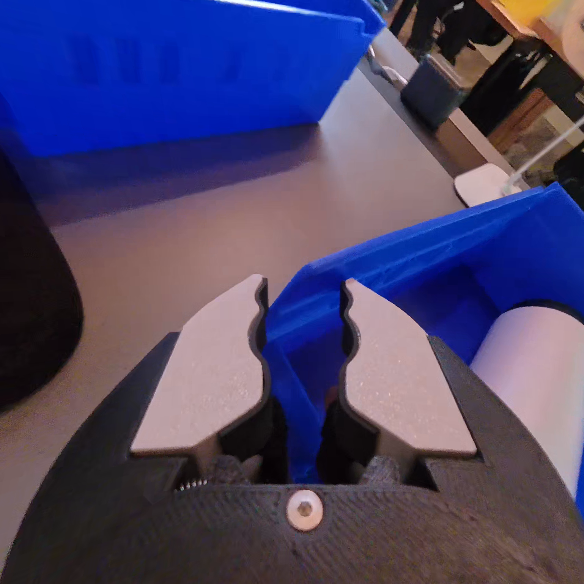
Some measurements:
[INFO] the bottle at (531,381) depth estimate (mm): 183
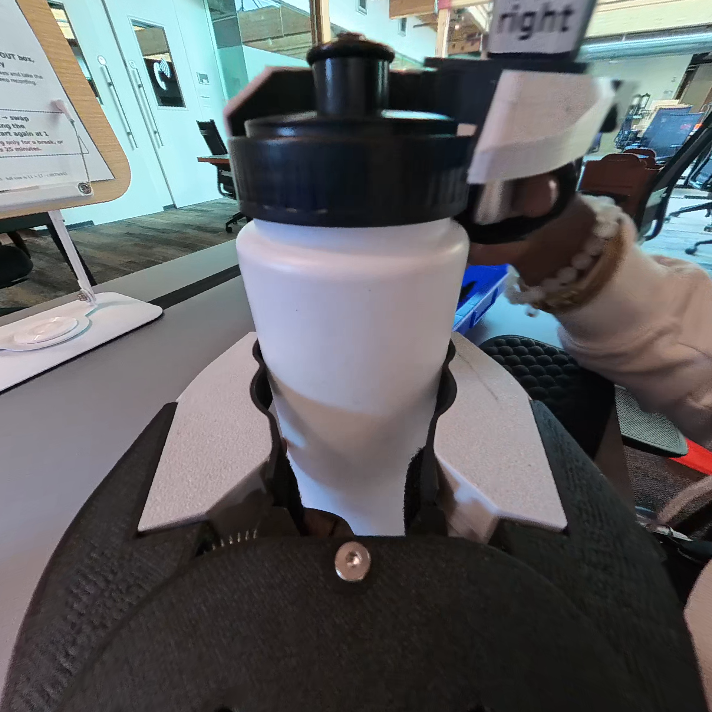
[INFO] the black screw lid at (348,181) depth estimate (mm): 59
